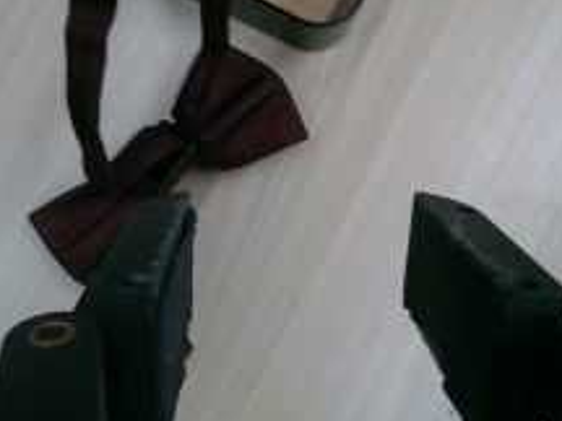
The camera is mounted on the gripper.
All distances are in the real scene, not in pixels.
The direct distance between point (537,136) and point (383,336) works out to 11.3cm.
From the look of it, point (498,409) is 7.6cm from the camera.
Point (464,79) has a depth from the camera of 25.9cm.
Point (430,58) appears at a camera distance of 25.9cm.
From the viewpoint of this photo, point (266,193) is 24.8cm away.
